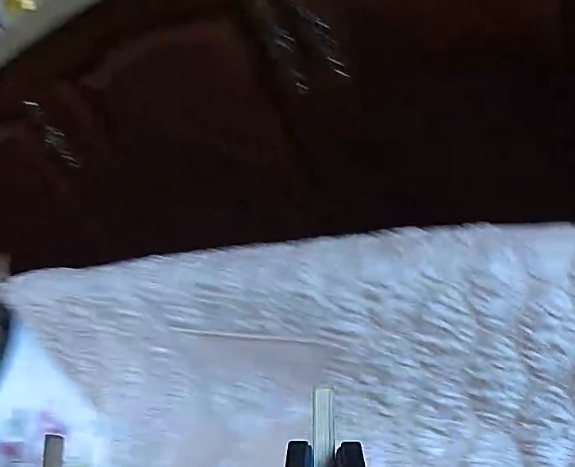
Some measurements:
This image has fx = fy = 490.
**Question:** Estimate the camera's range to point (268, 426). (in m)
**Answer:** 0.258

**Question:** Farther one, point (33, 305) or point (157, 42)?
**Answer:** point (157, 42)

**Question:** Range to point (235, 306) in m?
**Answer:** 0.293

